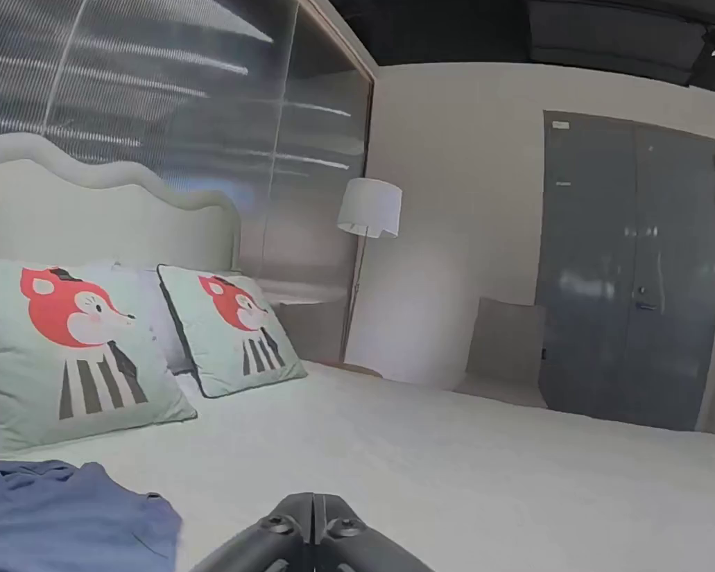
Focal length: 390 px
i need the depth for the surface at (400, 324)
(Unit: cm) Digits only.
292.4
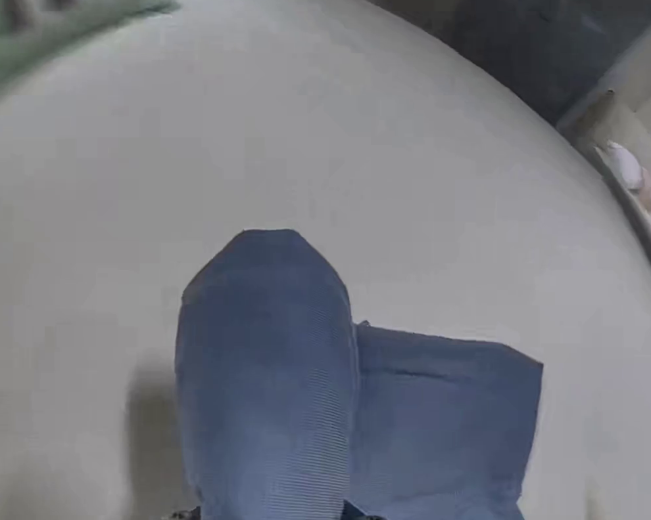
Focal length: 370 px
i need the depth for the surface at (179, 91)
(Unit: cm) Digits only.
31.5
